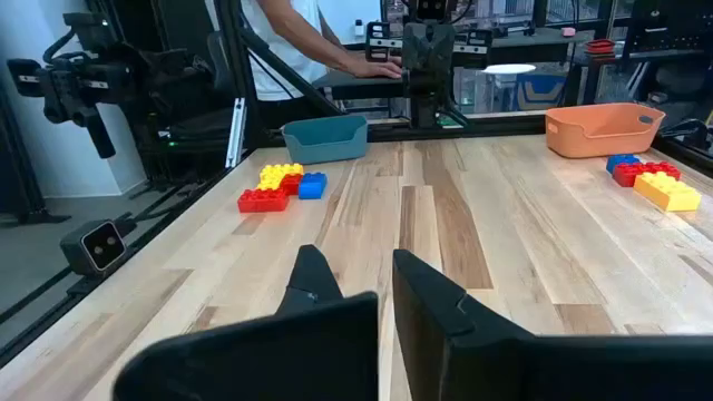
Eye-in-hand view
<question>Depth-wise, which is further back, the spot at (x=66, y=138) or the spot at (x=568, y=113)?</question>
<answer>The spot at (x=66, y=138).</answer>
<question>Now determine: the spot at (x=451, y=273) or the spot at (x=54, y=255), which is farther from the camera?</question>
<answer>The spot at (x=54, y=255).</answer>
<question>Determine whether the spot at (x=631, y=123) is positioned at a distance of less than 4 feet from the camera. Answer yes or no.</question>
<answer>Yes.</answer>
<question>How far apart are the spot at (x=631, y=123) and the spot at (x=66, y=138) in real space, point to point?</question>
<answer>11.4 feet.</answer>
